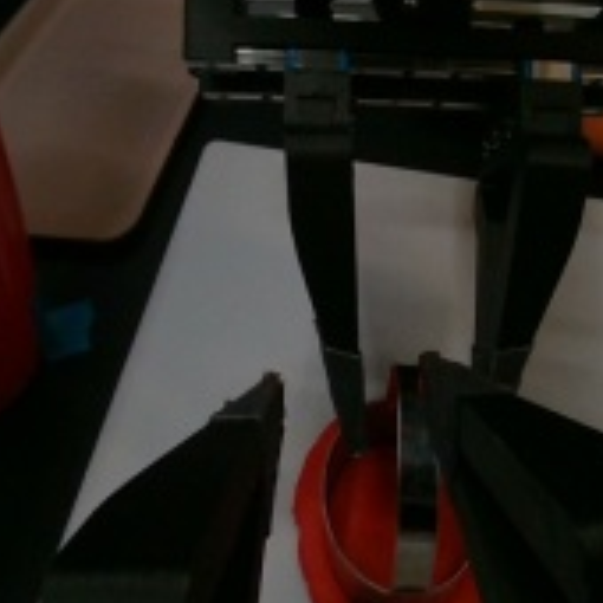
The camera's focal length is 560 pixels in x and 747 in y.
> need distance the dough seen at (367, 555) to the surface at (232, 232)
14.2cm.
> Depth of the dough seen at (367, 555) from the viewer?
19.2cm.
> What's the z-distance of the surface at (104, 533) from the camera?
8.0cm.
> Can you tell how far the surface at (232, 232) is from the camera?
28.4cm.
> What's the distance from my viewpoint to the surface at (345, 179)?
14.9cm.
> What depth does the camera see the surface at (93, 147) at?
32.2cm.
